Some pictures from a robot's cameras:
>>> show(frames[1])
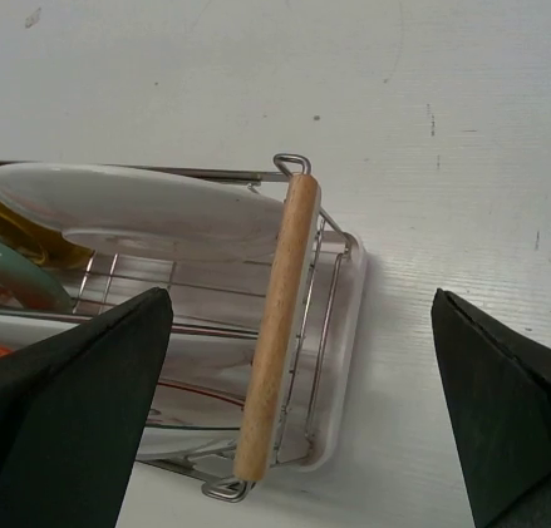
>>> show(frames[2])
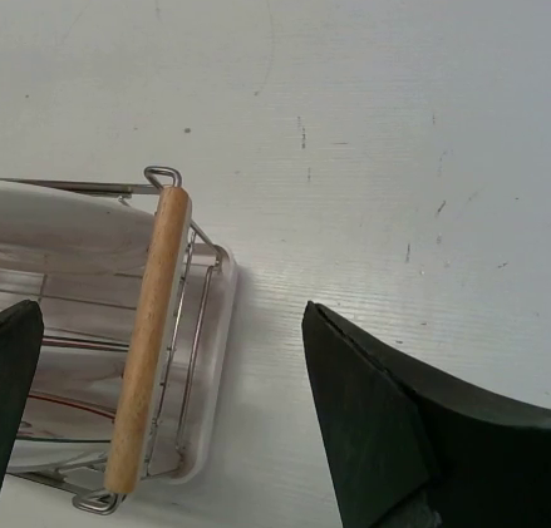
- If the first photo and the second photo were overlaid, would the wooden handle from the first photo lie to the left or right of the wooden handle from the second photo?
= right
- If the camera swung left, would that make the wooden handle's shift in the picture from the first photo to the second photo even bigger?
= no
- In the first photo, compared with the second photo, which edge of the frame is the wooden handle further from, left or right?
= left
